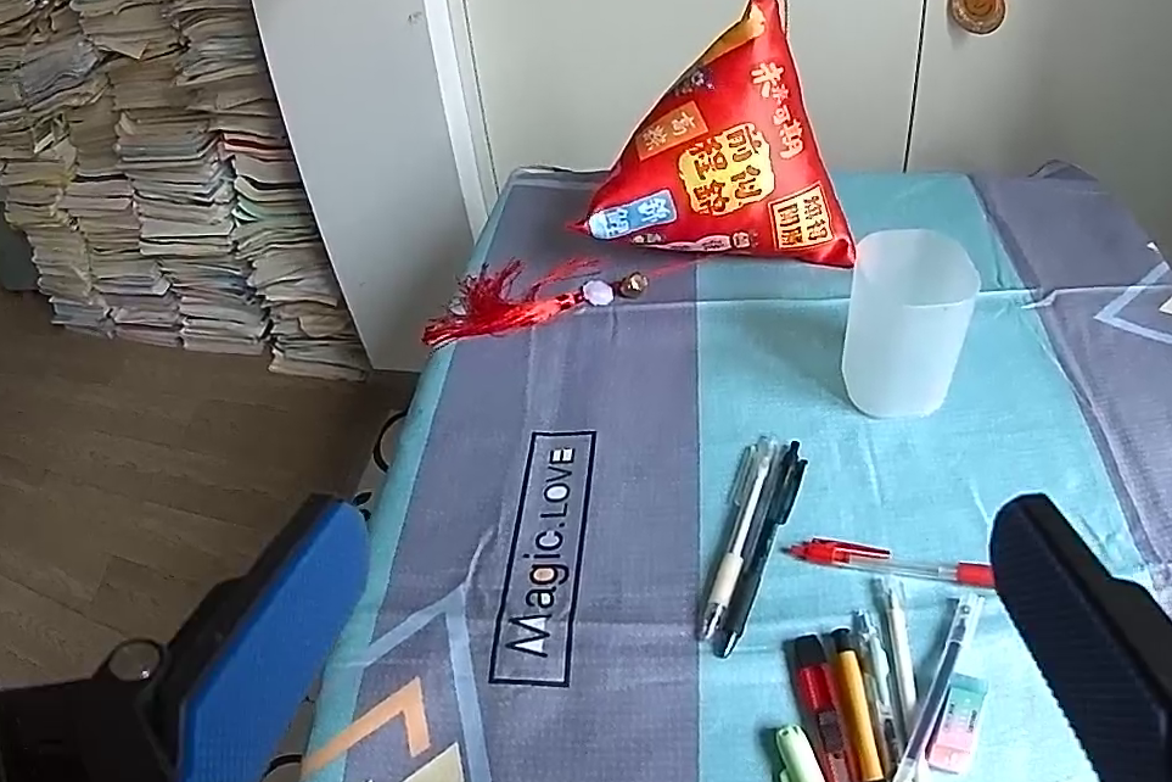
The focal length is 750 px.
Looking at the picture, what's the actual width of the frosted plastic cup? (Unit: cm) Format: JSON Answer: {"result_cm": 6.9}
Please tell me whether the red pen at (809,654) or the black pen at (777,512) is farther from the camera. Format: JSON Answer: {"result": "black pen"}
Please report the distance between the lens and the frosted plastic cup. (Unit: cm) Format: JSON Answer: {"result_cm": 38.8}
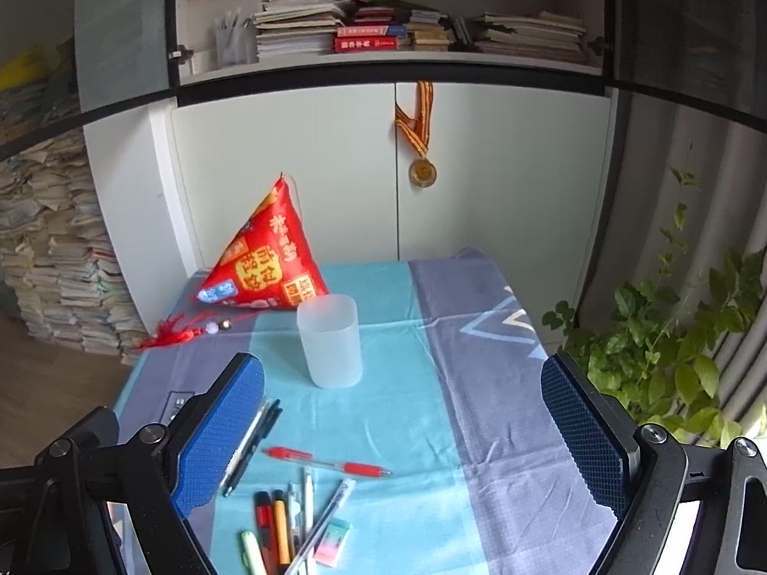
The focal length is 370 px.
Looking at the picture, what's the actual width of the cup at (338,309)? (Unit: cm) Format: JSON Answer: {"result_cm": 6.4}
Please tell me whether the cup at (338,309) or the red pen at (281,453) is farther from the camera. Format: JSON Answer: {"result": "cup"}
Please report the distance between the lens and the eraser. (Unit: cm) Format: JSON Answer: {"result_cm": 24.2}
